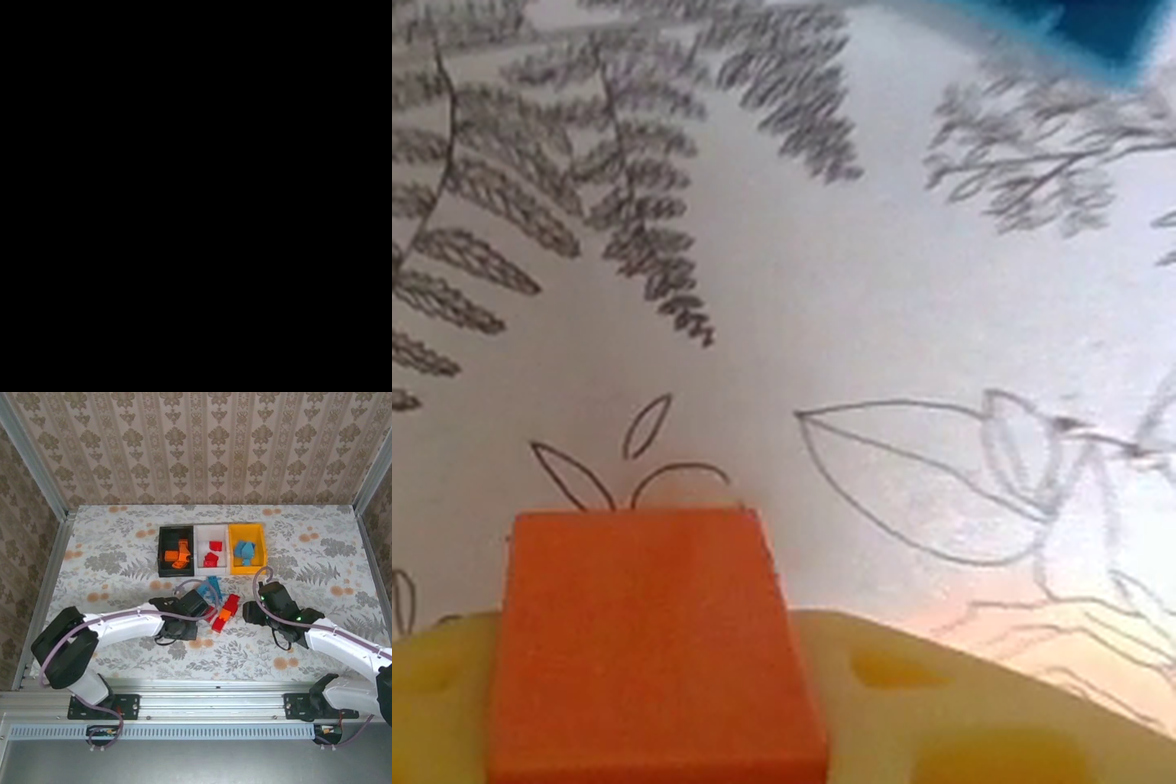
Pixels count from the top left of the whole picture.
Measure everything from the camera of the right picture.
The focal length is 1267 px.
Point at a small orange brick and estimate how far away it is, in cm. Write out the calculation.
Pixel: (659, 714)
Endpoints: (487, 748), (827, 748)
Size in the image = 827 − 487 = 340 px
Actual size ≈ 1.8 cm
Depth = focal length × actual size ÷ size in the image = 1267 × 1.8 ÷ 340 = 6.7 cm
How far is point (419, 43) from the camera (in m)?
0.109
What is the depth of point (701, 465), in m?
0.116
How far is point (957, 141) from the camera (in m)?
0.112
